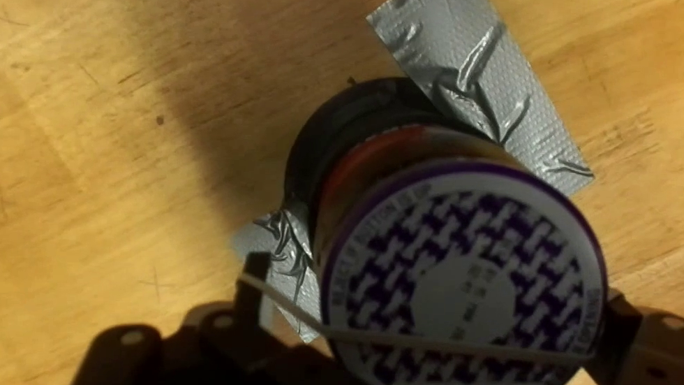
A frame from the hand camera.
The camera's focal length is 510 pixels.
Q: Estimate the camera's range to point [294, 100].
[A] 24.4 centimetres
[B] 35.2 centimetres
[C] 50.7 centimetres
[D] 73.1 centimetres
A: A
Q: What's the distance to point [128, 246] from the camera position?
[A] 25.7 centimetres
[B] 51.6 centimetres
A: A
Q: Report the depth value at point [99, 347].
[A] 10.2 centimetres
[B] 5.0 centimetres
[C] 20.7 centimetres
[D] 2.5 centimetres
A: A
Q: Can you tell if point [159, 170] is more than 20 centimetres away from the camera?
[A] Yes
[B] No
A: A
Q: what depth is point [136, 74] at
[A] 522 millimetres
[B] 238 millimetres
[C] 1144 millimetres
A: B
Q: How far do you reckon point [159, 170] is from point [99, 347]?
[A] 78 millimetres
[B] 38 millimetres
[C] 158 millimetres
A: C
